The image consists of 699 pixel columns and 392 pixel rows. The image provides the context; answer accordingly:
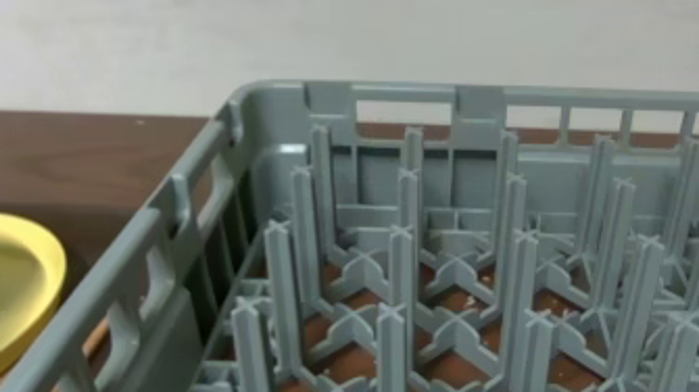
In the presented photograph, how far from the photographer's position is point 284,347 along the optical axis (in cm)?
33.0

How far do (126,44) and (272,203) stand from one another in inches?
10.92

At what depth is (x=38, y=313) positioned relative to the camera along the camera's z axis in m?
0.370

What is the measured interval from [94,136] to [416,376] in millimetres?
411

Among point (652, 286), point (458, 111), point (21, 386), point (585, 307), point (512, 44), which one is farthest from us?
point (512, 44)

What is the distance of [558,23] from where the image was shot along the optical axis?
1.840ft

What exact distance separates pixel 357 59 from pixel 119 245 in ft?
1.222

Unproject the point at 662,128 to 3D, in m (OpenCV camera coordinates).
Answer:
(0.287, -0.063, 0.592)

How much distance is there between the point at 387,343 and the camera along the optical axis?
26.1 centimetres

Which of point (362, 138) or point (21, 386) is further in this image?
point (362, 138)

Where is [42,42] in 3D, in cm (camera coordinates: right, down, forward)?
(-26.8, -13.5, 64.1)

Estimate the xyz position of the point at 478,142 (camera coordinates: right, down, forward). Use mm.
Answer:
(83, -34, 424)

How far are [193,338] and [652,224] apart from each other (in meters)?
0.283

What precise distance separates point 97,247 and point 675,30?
1.565ft

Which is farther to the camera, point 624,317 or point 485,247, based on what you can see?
point 485,247

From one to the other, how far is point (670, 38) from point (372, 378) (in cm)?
40.7

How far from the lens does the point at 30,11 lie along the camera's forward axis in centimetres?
62.9

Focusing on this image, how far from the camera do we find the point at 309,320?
14.97 inches

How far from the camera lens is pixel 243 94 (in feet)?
1.350

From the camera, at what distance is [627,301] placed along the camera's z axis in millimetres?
301

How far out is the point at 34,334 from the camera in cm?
36.1

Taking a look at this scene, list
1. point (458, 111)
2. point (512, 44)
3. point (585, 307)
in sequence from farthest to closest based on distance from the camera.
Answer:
point (512, 44) > point (458, 111) > point (585, 307)

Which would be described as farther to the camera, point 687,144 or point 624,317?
point 687,144
